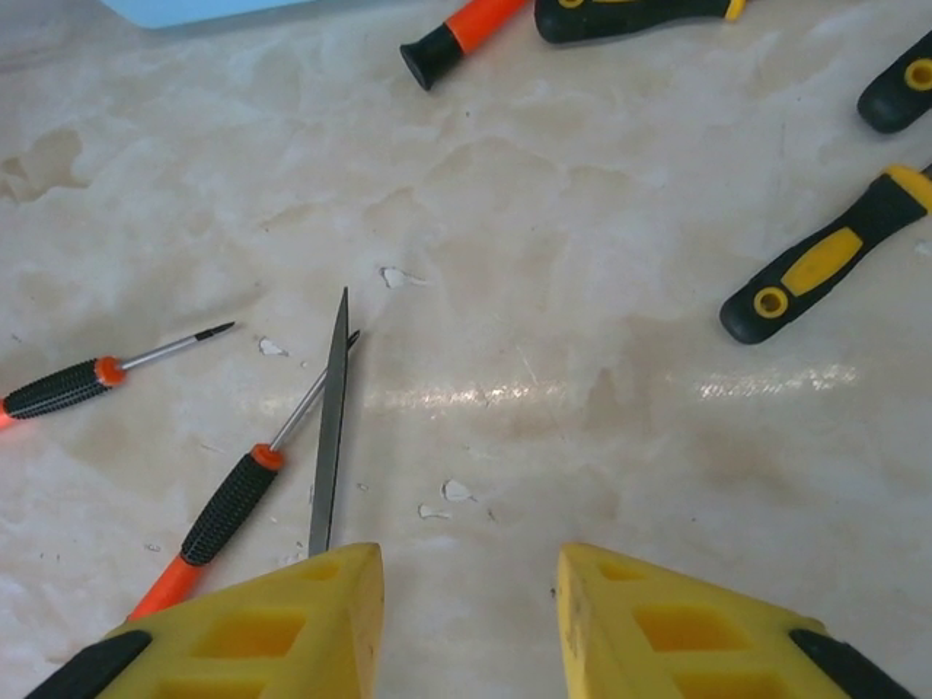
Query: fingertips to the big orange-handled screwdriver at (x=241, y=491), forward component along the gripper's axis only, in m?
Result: 0.080 m.
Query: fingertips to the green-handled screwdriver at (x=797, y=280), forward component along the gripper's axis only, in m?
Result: 0.075 m.
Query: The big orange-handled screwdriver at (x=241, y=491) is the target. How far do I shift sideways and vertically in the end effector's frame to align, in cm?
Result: 7.4 cm left, then 4.8 cm down.
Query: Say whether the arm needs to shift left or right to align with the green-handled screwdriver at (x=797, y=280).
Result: Right.
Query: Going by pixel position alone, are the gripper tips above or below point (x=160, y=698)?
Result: Above.
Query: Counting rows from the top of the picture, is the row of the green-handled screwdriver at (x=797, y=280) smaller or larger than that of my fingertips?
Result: Smaller.
